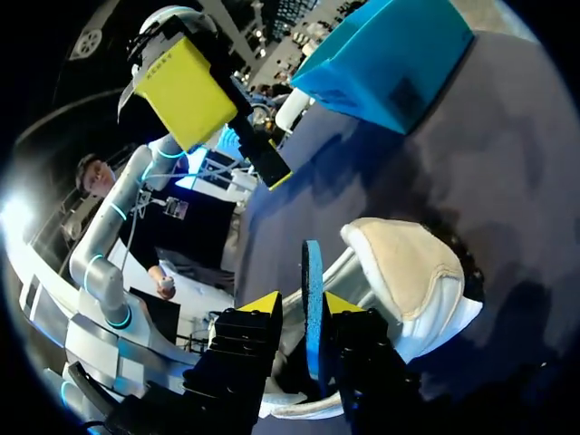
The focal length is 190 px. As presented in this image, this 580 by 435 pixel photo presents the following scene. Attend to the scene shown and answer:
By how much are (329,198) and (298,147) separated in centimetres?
33.2

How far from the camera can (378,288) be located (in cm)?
6.5

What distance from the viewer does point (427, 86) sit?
0.164m

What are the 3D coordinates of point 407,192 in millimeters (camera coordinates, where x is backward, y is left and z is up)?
(-192, -119, 34)

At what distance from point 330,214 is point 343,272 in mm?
189

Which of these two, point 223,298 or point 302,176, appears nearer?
point 302,176

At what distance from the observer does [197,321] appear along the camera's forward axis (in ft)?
7.745

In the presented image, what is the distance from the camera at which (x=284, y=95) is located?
114.89 inches

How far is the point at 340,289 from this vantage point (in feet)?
0.444

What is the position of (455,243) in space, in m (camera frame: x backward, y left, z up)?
(-0.127, -0.134, -0.018)

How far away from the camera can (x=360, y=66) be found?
149 millimetres

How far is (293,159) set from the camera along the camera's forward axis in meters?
0.582

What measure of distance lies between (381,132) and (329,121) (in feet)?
0.752

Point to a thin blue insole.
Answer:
(313, 263)

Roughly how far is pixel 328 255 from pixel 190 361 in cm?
80.2

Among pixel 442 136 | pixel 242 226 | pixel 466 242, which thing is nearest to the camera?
pixel 466 242

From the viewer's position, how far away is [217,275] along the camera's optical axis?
2.822 metres

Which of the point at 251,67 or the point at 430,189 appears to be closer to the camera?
the point at 430,189
